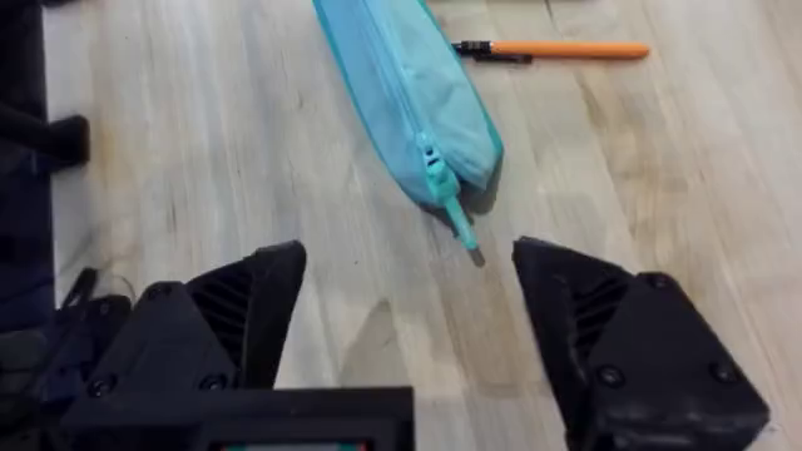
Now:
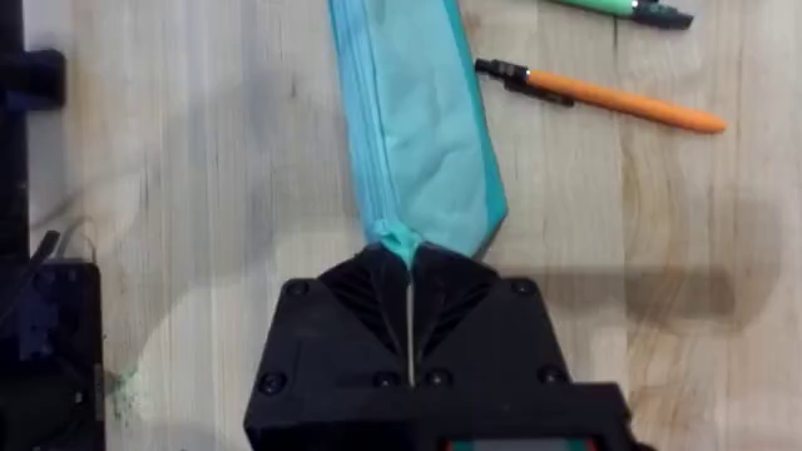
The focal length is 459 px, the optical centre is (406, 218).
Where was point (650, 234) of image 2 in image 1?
[621, 142]
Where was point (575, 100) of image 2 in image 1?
[533, 57]
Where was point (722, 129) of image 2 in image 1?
[647, 52]
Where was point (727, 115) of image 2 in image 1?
[647, 41]
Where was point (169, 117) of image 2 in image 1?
[190, 146]
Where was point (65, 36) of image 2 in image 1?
[87, 105]
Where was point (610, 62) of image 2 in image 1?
[551, 26]
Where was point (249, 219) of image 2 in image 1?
[276, 215]
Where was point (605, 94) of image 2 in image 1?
[554, 46]
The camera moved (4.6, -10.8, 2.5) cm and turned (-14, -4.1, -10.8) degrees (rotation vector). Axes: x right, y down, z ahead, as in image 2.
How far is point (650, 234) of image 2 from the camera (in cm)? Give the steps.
Match in image 1: (621, 142)
Lens distortion: small
With the camera's turn undone = (621, 142) rotated by (14, 4.1, 10.8) degrees = (701, 66)
Shift in y = 66 - 234 = -168 px
Pixels from centre = 66 - 218 = -152 px
Depth = (focal length * move down - pixels from centre * move ahead) / shift = (459 * (-10.8) - (-152) * 2.5) / (-168) = (-4957.2 - (-380)) / (-168) = -4577.2 / (-168) = 27.2 cm
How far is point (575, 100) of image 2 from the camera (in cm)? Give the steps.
Match in image 1: (533, 57)
Lens distortion: small
With the camera's turn undone = (533, 57) rotated by (14, 4.1, 10.8) degrees = (631, -54)
Shift in y = -54 - 100 = -154 px
Pixels from centre = -54 - 218 = -272 px
Depth = (focal length * move down - pixels from centre * move ahead) / shift = (459 * (-10.8) - (-272) * 2.5) / (-154) = (-4957.2 - (-680)) / (-154) = -4277.2 / (-154) = 27.8 cm
